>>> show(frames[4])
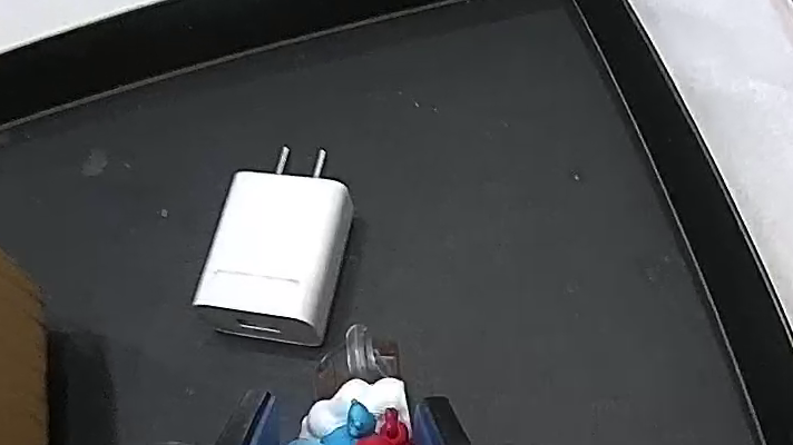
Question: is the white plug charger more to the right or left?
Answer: Left

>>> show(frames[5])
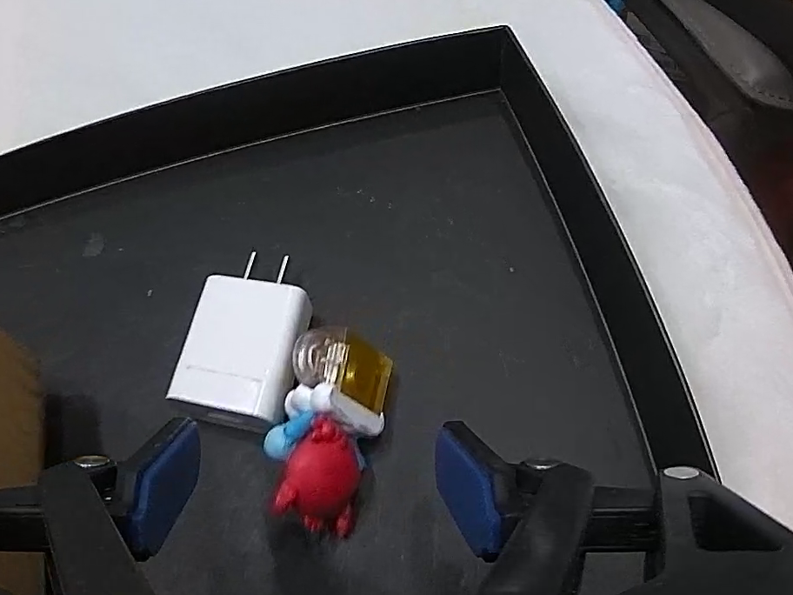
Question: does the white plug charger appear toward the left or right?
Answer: Left

